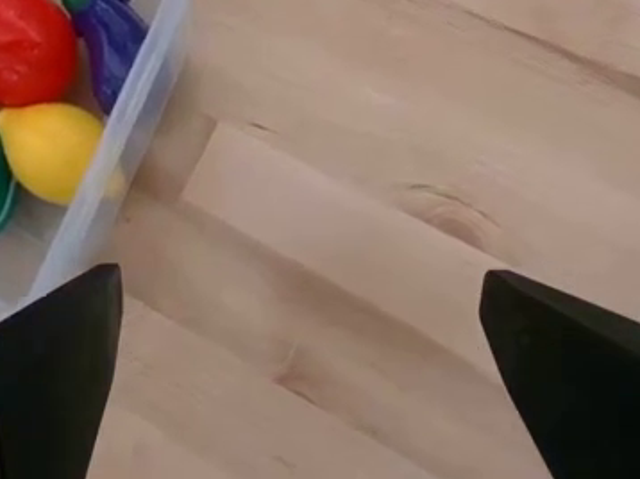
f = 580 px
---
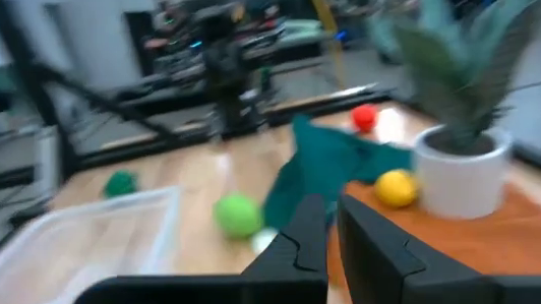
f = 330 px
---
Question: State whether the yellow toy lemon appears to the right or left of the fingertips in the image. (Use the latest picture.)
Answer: right

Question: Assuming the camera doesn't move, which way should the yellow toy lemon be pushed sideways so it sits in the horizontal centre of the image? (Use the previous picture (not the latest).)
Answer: right

